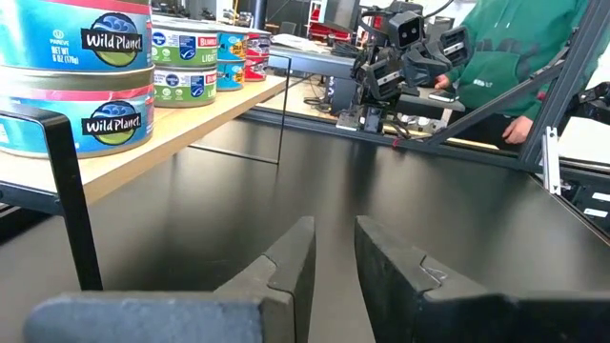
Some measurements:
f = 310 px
Operator: Would lining up on the tin at (185,85) mean heading right? Yes or no?
Robot: No
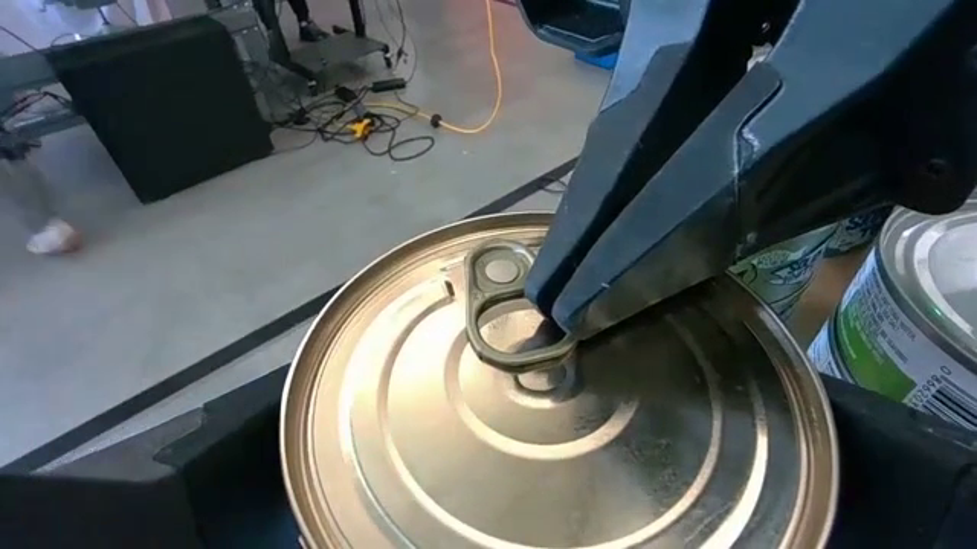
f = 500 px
Operator: Would lining up on the can at (893,343) mean heading right? Yes or no?
Robot: Yes
